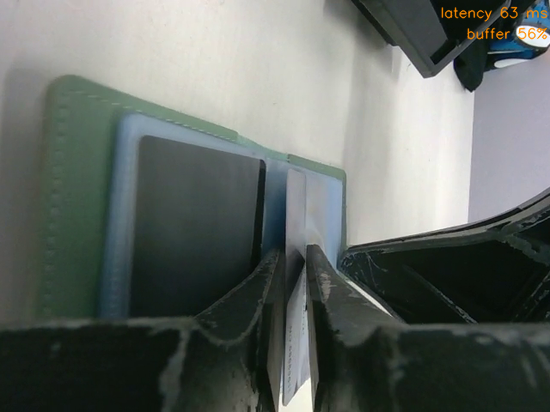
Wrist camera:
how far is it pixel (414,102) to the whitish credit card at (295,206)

approx. 23.6 centimeters

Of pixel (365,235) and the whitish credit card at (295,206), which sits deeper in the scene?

pixel (365,235)

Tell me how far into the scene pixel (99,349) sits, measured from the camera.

approx. 3.3 centimeters

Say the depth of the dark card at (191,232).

approx. 10.9 centimeters

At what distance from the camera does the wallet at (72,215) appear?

approx. 8.5 centimeters

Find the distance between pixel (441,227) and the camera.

approx. 42.5 centimeters

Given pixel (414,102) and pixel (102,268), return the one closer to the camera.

pixel (102,268)

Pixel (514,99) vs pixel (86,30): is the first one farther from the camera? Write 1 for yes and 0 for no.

1

